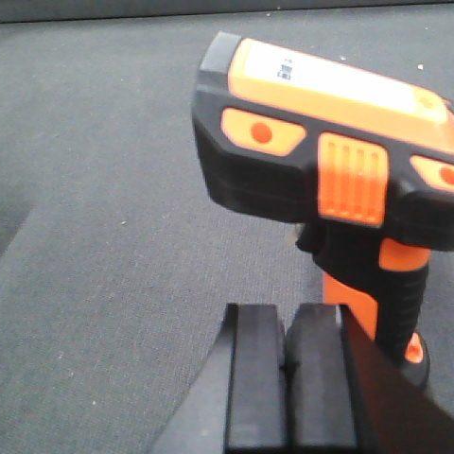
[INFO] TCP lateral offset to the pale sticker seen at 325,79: Right 1.2 cm.
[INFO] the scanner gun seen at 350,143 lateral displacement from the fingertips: Right 1.8 cm.
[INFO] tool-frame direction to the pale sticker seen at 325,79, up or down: Up.
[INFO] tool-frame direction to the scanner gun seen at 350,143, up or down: Up.
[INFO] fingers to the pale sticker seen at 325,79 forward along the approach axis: 5.5 cm.
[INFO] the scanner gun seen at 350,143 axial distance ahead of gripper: 3.5 cm.
